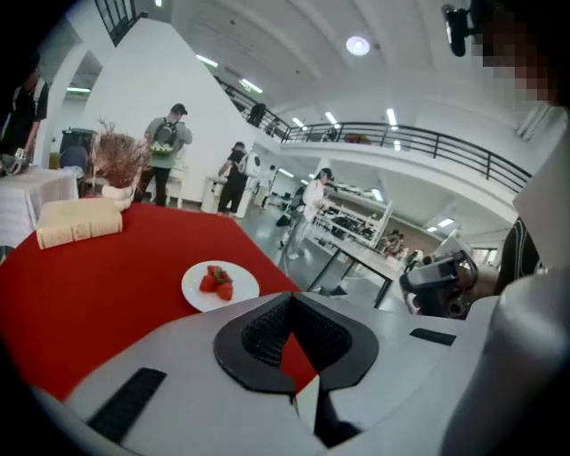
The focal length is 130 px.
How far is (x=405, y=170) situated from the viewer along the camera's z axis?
2.05 metres

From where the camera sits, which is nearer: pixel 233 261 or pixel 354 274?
pixel 233 261

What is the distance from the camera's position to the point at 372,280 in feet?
8.28

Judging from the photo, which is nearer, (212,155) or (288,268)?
(288,268)

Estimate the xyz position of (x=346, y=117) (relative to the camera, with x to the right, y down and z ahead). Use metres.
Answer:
(2.456, -4.705, 4.600)

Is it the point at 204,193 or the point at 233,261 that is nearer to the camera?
the point at 233,261

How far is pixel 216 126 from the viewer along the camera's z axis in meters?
2.27

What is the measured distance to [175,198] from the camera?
237.0 cm

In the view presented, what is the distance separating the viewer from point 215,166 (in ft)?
8.58

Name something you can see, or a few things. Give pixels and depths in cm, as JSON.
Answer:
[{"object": "plate", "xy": [221, 286], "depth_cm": 21.3}]

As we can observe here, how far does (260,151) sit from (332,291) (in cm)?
562.1

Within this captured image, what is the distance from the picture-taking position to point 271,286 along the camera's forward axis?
0.31 m

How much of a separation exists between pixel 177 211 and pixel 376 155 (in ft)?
11.40

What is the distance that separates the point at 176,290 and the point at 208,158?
3.14 metres

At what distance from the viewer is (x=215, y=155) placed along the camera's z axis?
251.4 centimetres

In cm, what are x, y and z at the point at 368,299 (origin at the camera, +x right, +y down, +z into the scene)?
(121.5, 111.5, 174.7)

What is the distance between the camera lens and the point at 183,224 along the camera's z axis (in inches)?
15.65

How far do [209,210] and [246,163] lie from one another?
4.182 feet
